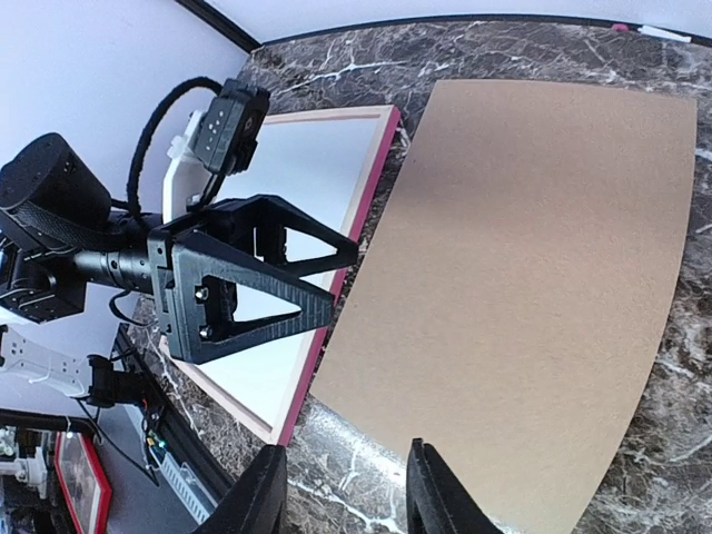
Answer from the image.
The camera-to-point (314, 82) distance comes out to 57.2 cm.
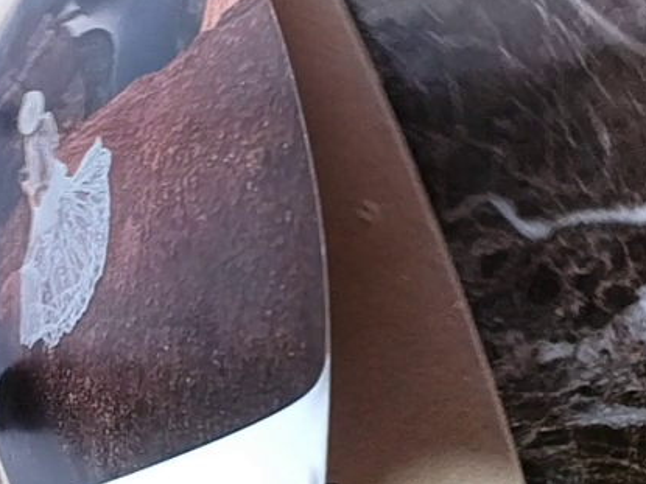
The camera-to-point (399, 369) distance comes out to 11.8 cm.
